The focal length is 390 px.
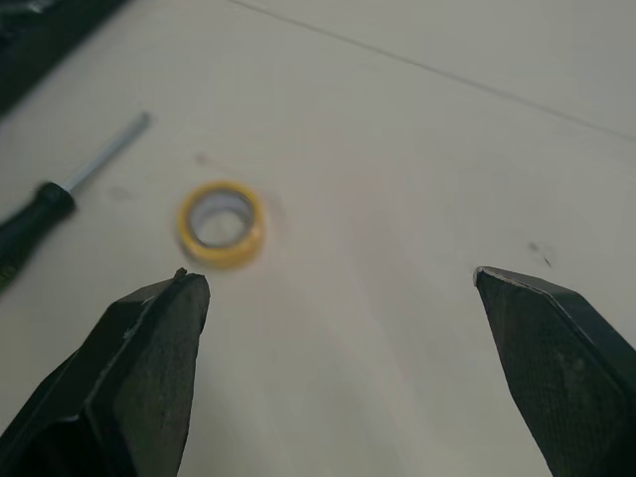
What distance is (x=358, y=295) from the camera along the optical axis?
0.589 feet

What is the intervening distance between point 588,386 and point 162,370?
0.233 feet

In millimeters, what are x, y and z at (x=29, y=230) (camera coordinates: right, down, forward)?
(-146, -5, 196)

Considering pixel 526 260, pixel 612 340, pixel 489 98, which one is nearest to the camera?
pixel 612 340

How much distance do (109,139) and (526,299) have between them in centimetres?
23.2

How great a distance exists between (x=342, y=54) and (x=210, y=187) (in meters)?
0.137

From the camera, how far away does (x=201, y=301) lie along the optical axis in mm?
98

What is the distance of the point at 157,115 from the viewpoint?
0.234 meters

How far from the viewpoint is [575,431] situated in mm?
63

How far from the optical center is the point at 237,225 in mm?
201

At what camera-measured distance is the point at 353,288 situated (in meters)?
0.182

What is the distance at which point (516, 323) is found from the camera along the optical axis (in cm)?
8.1

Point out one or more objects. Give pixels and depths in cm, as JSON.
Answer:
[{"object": "tape roll", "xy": [221, 224], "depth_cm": 20.1}]

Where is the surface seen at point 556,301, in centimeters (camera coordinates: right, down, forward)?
(4.3, 1.1, 6.9)

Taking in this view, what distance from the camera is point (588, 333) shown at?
62 mm

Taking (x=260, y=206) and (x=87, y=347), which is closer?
(x=87, y=347)

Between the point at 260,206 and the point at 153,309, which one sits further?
the point at 260,206

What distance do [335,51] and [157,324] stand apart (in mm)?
246
